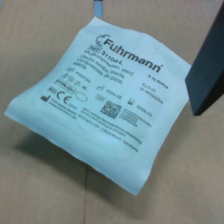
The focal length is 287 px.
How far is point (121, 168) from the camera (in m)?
0.13
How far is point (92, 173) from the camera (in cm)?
15.0
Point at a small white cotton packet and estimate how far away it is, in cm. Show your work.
Position in the image: (99, 103)
Edges: (58, 63), (168, 131)
Span in the image = sqrt((168 - 58)^2 + (131 - 63)^2) = 129 px
Real span: about 6.9 cm
Depth = focal length * real span / span in the image = 287 * 6.9 / 129 = 15.4 cm
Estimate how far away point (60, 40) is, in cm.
21.3
